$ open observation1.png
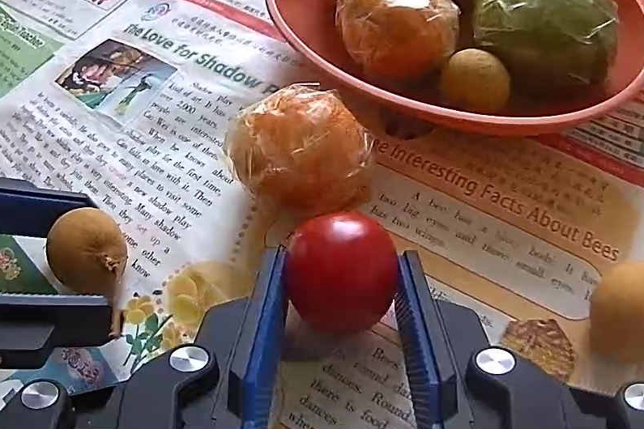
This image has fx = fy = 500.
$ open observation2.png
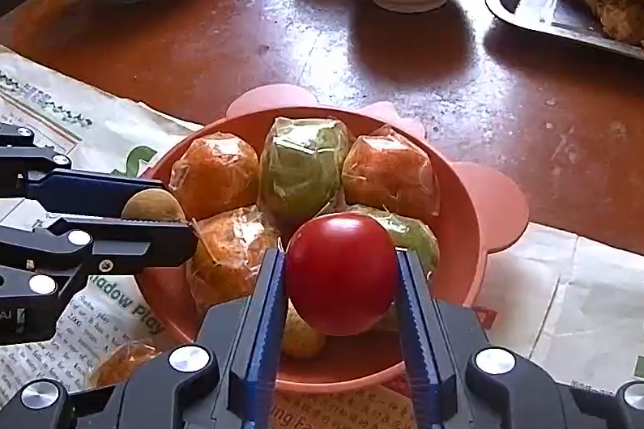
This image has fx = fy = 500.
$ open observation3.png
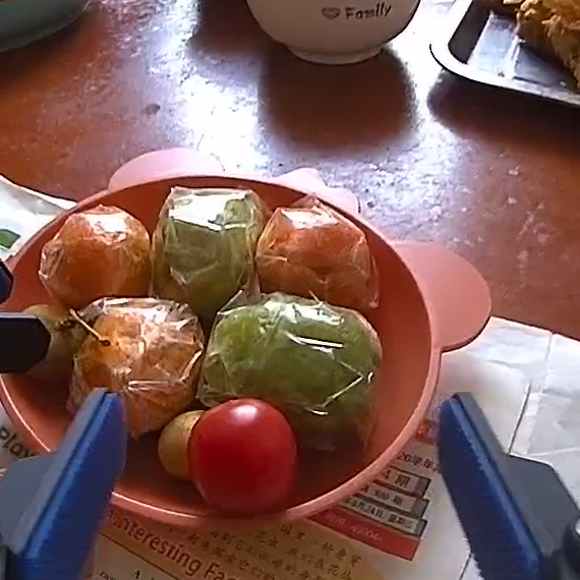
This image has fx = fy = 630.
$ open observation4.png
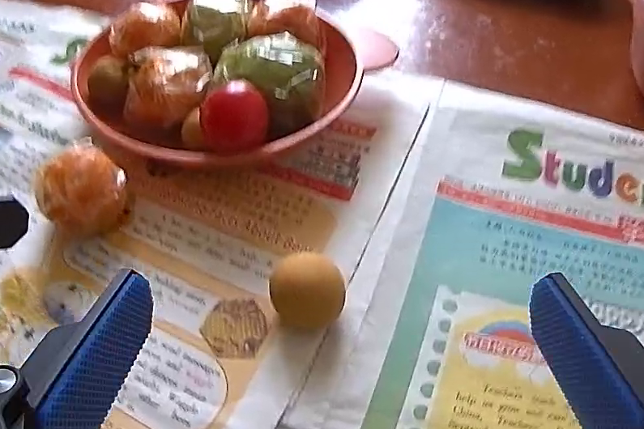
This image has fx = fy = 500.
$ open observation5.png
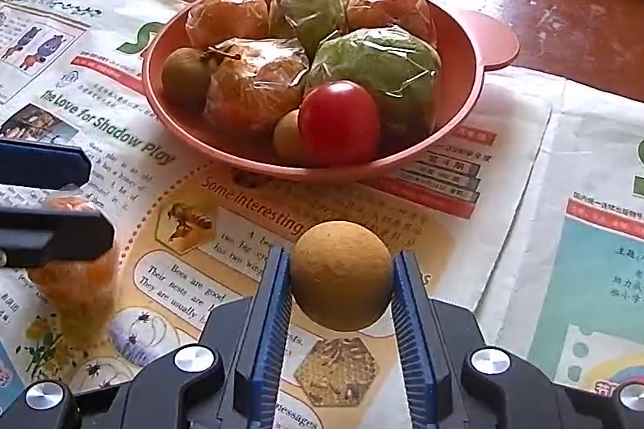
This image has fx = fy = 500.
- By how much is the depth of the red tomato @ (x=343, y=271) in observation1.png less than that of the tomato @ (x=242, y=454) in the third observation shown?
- 0.04 m
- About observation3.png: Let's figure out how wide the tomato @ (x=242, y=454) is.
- 0.03 m
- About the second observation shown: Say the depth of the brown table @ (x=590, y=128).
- 0.26 m
